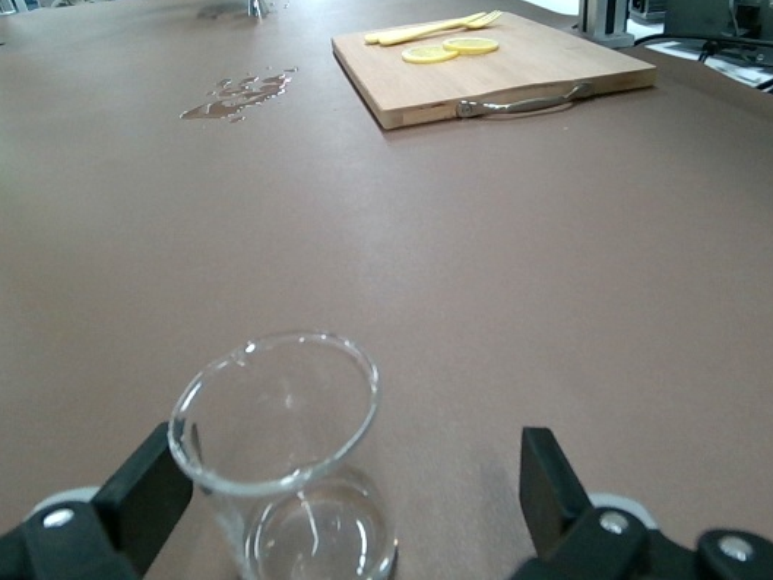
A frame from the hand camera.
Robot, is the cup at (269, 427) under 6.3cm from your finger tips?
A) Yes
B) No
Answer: A
